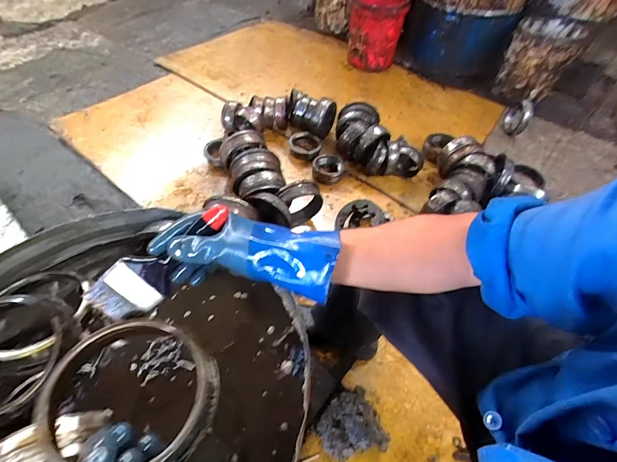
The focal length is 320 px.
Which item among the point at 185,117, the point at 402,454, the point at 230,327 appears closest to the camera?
the point at 230,327

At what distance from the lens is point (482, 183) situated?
115.6 centimetres

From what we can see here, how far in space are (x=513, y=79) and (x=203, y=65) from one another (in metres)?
1.742

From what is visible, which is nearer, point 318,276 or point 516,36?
point 318,276

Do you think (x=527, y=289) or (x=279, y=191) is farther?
(x=279, y=191)

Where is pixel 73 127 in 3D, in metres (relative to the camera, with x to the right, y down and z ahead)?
(-1.017, -0.447, 1.399)

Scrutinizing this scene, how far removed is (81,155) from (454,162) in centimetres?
151.6

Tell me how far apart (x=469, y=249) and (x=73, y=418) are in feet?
1.810

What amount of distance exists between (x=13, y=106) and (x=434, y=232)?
1.992m

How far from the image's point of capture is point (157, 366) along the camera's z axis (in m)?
0.503

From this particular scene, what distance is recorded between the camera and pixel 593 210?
0.273 meters

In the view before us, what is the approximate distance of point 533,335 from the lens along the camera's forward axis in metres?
0.417

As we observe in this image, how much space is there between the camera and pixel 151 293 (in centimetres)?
39.9

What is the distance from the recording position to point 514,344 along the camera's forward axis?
0.425 metres

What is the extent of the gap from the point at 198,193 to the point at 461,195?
3.199ft

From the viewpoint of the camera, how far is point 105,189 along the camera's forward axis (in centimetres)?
118.4

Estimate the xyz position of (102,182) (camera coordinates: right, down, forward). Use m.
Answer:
(-0.775, -0.182, 1.213)

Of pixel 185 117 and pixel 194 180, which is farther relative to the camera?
pixel 185 117

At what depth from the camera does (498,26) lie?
181.1cm

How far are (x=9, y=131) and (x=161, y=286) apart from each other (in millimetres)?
1421

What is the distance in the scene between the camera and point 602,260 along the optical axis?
0.264 metres

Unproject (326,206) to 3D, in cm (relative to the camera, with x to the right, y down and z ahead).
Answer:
(7.1, -9.4, 126.5)

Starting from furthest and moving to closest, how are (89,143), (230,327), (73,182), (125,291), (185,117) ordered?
1. (185,117)
2. (89,143)
3. (73,182)
4. (230,327)
5. (125,291)
